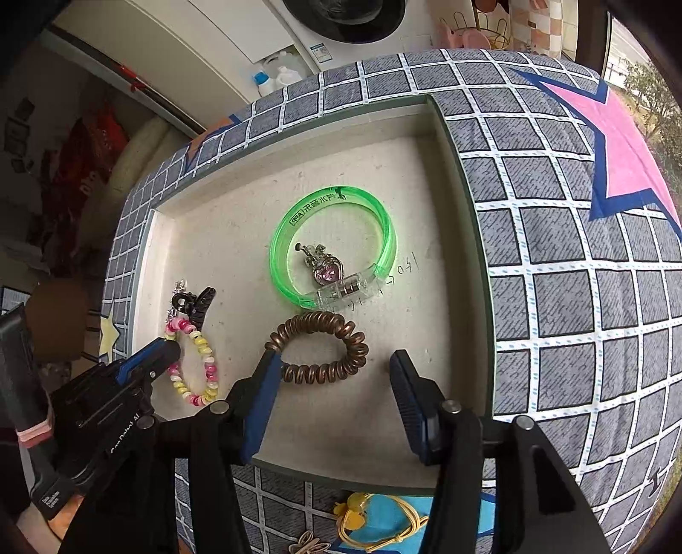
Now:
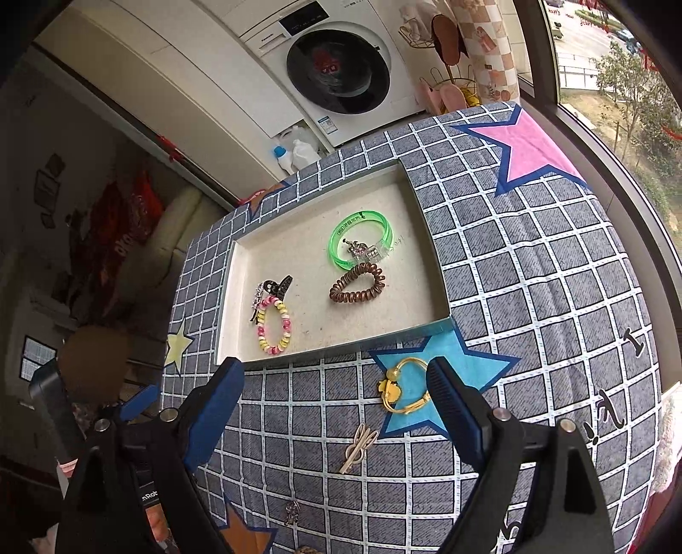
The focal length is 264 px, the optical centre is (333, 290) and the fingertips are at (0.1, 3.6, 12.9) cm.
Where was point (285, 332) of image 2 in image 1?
[210, 382]
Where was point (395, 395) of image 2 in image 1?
[357, 523]
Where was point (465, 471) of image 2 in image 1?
out of view
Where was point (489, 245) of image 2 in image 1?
[569, 320]
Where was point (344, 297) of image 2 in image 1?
[286, 372]
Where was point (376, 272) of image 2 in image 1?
[350, 338]
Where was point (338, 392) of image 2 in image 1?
[278, 488]
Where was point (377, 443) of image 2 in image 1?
[327, 552]
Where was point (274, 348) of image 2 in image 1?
[196, 397]
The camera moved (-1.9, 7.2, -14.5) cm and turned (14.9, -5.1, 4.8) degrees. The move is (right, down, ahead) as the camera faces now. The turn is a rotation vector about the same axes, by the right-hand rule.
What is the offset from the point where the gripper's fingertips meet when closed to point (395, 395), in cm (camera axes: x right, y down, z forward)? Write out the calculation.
Same point in image 1: (357, 523)
Lens distortion: too large to triangulate
Depth ≈ 21.4 cm
Right of the camera ≈ 5.4 cm
Down from the camera ≈ 9.1 cm
Offset = (right, down, depth) − fingertips = (5.4, 9.1, 21.4) − (0.1, 3.6, 12.9) = (5.3, 5.5, 8.5) cm
Is that point where the fingertips would close? no
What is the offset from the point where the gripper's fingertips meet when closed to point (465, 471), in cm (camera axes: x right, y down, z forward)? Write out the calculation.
Same point in image 1: out of view, so can't triangulate
Depth ≈ 15.8 cm
Right of the camera ≈ 10.9 cm
Down from the camera ≈ 14.9 cm
Offset = (right, down, depth) − fingertips = (10.9, 14.9, 15.8) − (0.1, 3.6, 12.9) = (10.8, 11.3, 2.9) cm
Is that point where the fingertips would close? no
